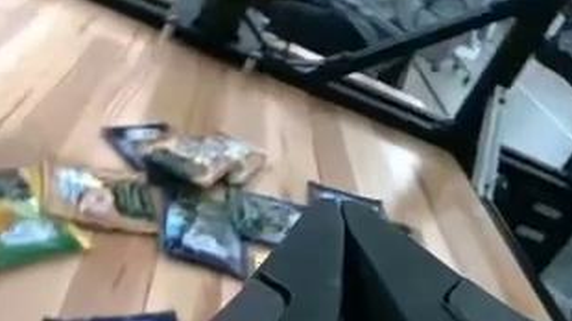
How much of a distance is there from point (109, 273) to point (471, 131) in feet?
1.94

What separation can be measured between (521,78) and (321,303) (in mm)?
789

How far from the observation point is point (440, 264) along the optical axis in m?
0.08

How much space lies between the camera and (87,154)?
0.41 m

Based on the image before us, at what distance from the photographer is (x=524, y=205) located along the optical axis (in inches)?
34.11

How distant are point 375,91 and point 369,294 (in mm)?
712

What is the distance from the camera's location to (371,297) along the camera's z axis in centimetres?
7.9

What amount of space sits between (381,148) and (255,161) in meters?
0.21

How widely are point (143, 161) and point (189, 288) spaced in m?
0.12

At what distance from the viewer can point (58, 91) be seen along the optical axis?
0.46m

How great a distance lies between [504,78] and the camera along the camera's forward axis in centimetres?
78.4

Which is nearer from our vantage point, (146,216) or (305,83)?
(146,216)

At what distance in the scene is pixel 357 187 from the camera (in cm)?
55.3

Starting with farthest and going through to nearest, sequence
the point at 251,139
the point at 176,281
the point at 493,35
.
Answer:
the point at 493,35, the point at 251,139, the point at 176,281

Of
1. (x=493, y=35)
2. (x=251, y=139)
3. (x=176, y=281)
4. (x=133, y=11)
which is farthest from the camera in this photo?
(x=493, y=35)

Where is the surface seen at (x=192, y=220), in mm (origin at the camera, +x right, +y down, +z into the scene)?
(-62, 40, 403)

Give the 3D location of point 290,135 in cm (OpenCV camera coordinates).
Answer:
(0.5, -2.5, 58.4)

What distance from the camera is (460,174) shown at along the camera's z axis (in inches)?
27.82

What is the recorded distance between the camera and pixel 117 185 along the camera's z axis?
39.7 centimetres

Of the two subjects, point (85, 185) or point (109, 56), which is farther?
point (109, 56)

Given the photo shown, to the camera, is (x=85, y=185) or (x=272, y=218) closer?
(x=85, y=185)

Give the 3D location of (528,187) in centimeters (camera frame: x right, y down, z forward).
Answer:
(34.6, 3.8, 85.0)

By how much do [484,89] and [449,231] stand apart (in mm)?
300
